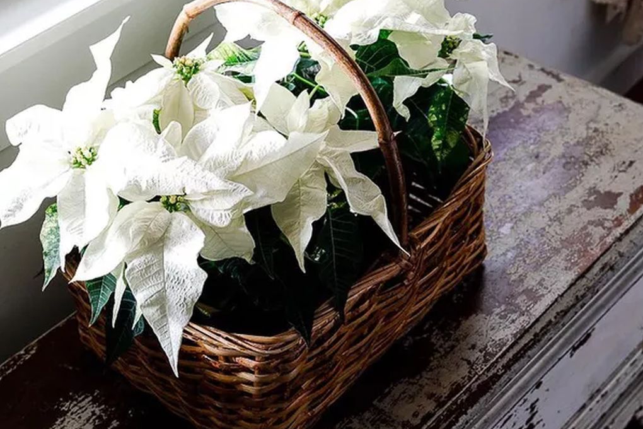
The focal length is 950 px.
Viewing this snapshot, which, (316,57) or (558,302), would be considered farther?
(558,302)

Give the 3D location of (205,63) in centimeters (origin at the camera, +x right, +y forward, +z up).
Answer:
(-9, 75, 12)

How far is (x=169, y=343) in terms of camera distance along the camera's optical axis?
643 mm

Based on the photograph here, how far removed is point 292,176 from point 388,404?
294 mm

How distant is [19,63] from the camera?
33.3 inches

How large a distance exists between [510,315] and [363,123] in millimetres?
268

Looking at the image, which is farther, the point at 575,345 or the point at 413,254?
the point at 575,345

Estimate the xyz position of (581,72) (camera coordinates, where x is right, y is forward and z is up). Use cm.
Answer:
(49, 180, 27)

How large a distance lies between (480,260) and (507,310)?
0.20ft

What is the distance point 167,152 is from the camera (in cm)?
65

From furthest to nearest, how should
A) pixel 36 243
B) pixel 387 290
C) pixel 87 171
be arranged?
1. pixel 36 243
2. pixel 387 290
3. pixel 87 171

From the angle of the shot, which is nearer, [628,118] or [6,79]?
[6,79]

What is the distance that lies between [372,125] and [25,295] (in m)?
0.44

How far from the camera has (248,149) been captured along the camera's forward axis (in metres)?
0.65

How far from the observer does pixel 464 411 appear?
0.85 metres

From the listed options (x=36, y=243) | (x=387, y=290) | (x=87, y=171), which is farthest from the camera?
(x=36, y=243)

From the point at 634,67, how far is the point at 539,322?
121 cm

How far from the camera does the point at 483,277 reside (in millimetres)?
961

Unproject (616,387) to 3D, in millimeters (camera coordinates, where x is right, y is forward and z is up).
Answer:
(378, 1226, -221)

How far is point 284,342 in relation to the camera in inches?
28.0

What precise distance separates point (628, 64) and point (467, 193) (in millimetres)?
1243

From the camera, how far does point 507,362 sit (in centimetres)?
89

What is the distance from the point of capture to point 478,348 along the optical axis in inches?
35.4
